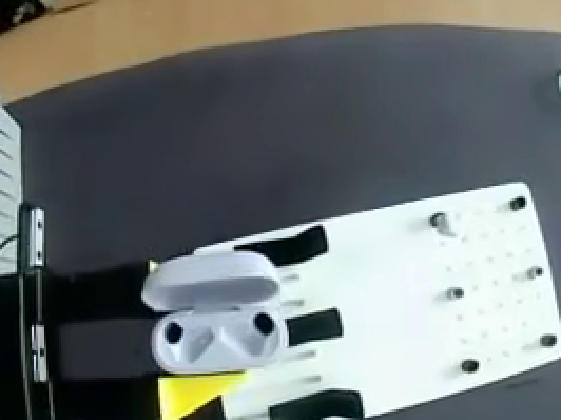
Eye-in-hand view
Of the point at (x=435, y=7) and the point at (x=346, y=328), the more remote from the camera is the point at (x=435, y=7).
When the earbud case located at (x=222, y=315) and the point at (x=395, y=119) are compared by camera distance, the farther is the point at (x=395, y=119).
The point at (x=439, y=159) is at a depth of 14.6 inches.
The point at (x=114, y=32) is at a depth of 50.8 inches.
